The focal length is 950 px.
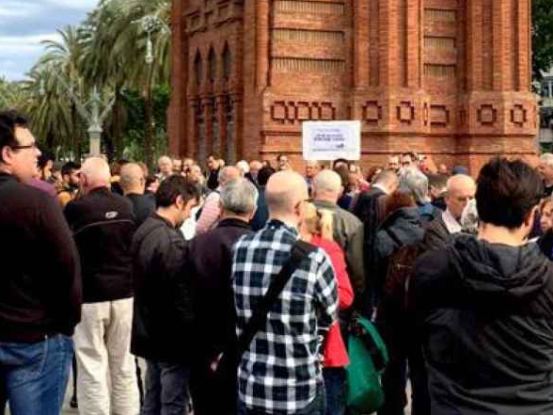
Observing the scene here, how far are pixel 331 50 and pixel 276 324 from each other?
2134 centimetres

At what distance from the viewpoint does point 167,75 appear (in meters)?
53.9

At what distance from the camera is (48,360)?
5016 mm

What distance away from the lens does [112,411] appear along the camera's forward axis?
8.17 m

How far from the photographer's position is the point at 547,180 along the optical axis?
11338 mm

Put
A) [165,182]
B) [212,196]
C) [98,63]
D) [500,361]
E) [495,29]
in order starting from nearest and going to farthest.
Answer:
[500,361] → [165,182] → [212,196] → [495,29] → [98,63]

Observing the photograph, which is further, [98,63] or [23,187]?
[98,63]

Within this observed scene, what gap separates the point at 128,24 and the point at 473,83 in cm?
2598

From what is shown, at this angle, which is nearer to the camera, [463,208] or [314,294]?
[314,294]

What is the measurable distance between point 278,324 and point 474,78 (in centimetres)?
2241

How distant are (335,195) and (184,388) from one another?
7.15ft

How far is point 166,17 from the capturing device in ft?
147

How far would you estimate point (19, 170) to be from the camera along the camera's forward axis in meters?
5.15

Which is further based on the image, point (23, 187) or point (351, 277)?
point (351, 277)

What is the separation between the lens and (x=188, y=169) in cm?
1858

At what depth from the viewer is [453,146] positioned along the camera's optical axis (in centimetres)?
2666

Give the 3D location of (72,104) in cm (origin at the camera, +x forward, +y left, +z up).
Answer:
(6707, 1405, 708)

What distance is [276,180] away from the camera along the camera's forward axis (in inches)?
205

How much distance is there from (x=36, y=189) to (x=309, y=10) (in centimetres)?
2135

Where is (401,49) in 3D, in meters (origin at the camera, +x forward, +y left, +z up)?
(25.34, -3.33, 4.22)

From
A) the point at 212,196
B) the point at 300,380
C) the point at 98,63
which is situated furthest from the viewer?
the point at 98,63

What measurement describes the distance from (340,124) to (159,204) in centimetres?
1448

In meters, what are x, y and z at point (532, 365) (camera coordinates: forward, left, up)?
(3.52, -0.97, -0.60)
